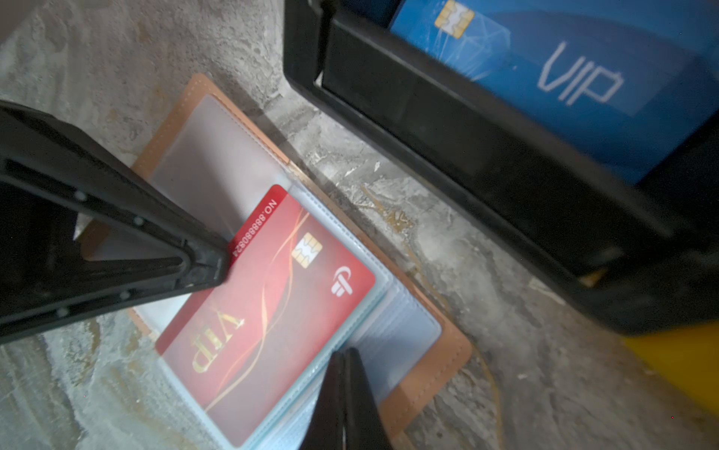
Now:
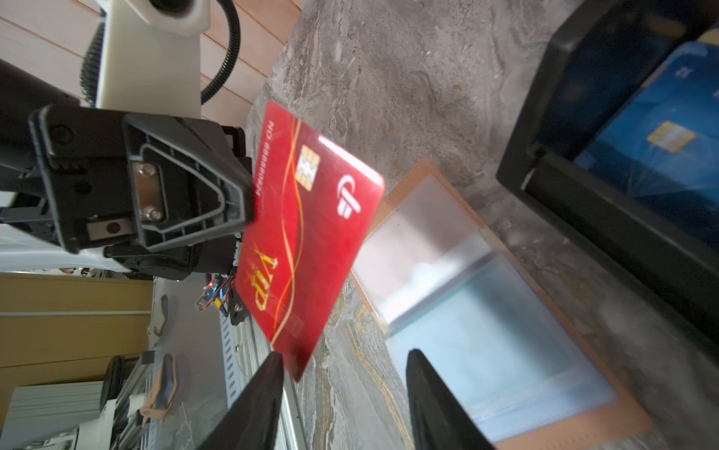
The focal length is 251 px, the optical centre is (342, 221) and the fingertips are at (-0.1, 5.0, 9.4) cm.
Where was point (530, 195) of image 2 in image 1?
[327, 92]
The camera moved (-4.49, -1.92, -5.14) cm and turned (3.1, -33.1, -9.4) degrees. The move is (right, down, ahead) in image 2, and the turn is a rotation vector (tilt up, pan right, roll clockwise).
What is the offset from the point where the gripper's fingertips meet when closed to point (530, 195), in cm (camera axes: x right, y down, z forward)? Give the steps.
In image 1: (327, 92)
Lens distortion: small
Corrected for the turn = (327, 92) rotated by (-3.1, 33.1, 9.4) degrees = (508, 101)
Parallax in y = 101 - 195 = -94 px
Pixels from centre = 101 - 221 = -120 px
Depth = (focal length * move down - pixels from centre * move ahead) / parallax = (251 * (-1.92) - (-120) * (-5.14)) / (-94) = (-481.92 - 616.8) / (-94) = -1098.72 / (-94) = 11.7 cm
Right of the camera = (x - centre x) * depth / focal length = (530 - 342) * 11.7 / 251 = 8.8 cm
Down from the camera = (y - centre y) * depth / focal length = (195 - 221) * 11.7 / 251 = -1.2 cm
Offset = (right, down, depth) - fingertips = (8.8, -1.2, 11.7) - (-0.1, 5.0, 9.4) = (8.9, -6.2, 2.3) cm
Between the fingers? no
